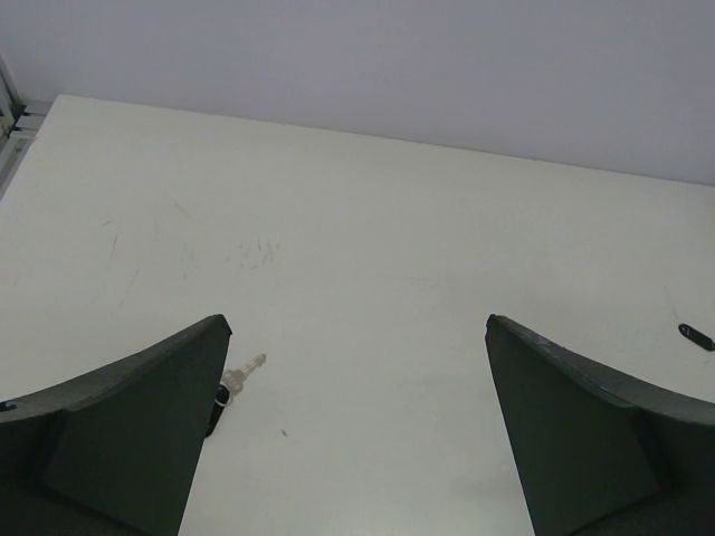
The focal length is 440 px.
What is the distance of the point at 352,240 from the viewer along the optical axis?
0.520 meters

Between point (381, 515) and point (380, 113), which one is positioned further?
point (380, 113)

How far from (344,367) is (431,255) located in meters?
0.191

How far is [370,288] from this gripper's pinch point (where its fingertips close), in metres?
0.337

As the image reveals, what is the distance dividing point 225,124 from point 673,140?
0.705 m

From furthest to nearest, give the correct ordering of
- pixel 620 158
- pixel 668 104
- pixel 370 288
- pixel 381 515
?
pixel 620 158
pixel 668 104
pixel 370 288
pixel 381 515

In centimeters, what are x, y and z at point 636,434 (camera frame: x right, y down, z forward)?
(4.4, 2.6, 7.0)

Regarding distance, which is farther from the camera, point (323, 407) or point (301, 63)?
point (301, 63)

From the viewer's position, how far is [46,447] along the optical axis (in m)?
0.065

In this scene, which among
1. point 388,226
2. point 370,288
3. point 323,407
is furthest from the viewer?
point 388,226

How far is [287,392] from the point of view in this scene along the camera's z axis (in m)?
0.397

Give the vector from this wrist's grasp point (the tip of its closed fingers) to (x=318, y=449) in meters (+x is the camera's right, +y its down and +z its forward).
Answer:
(-0.033, 0.132, 0.225)

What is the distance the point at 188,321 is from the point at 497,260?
37.2 cm

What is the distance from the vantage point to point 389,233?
540 millimetres

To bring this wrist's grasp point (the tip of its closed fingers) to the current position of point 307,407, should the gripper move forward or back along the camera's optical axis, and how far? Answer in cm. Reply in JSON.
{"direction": "forward", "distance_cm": 24.4}

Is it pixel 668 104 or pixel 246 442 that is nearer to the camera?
pixel 246 442

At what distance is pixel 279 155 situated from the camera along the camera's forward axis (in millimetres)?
576

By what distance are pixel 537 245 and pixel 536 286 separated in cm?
7.4

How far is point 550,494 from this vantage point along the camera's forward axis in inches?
3.99

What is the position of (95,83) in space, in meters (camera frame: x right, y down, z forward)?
(-0.332, -0.241, 0.544)

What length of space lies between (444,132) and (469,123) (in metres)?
0.039

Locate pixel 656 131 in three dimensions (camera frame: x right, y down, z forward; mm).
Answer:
(472, -229, 690)

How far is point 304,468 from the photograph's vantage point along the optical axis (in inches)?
14.29

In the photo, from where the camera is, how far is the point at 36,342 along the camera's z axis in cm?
37.1

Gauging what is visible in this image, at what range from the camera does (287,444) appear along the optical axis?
1.215 feet

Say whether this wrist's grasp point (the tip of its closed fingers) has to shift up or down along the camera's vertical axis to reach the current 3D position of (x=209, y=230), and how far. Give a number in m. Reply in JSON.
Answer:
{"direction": "up", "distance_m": 0.066}

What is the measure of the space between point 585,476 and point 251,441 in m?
0.327
